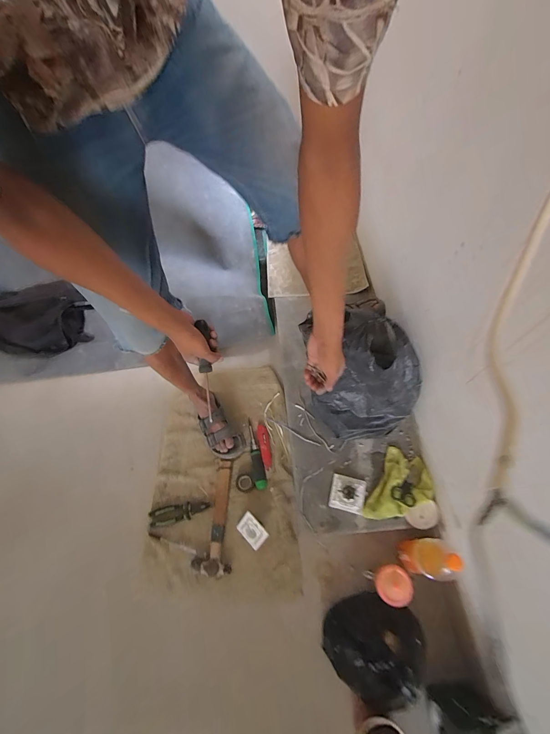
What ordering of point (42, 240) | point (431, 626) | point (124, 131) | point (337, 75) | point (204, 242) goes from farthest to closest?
1. point (204, 242)
2. point (431, 626)
3. point (124, 131)
4. point (42, 240)
5. point (337, 75)

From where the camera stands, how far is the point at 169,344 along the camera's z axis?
31.00 inches

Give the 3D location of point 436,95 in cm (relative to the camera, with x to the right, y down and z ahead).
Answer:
(32.2, -54.1, 61.4)

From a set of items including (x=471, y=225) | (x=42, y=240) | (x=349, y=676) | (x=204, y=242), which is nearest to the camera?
(x=42, y=240)

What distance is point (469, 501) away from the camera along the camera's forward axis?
2.180 feet

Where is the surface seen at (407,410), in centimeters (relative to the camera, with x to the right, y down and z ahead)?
(34.9, 11.3, 81.3)

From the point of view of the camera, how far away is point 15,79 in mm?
334

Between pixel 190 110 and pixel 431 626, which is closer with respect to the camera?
pixel 190 110

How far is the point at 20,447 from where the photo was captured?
4.008ft

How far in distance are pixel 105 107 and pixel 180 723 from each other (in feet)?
3.841

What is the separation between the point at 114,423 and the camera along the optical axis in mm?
1163

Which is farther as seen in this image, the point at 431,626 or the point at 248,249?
the point at 248,249

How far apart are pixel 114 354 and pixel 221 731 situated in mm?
1106

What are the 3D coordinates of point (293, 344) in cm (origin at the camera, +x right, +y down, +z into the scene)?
(6.4, -7.9, 107.8)

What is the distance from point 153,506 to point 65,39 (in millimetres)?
989

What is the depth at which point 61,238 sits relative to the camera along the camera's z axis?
397 mm

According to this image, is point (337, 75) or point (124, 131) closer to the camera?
point (337, 75)

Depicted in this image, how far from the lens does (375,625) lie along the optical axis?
738 mm

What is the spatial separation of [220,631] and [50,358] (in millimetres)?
1175

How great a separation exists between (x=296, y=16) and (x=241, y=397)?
98.8 centimetres

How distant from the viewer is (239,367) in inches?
45.40

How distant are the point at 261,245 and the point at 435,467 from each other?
39.67 inches

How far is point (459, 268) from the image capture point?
620mm
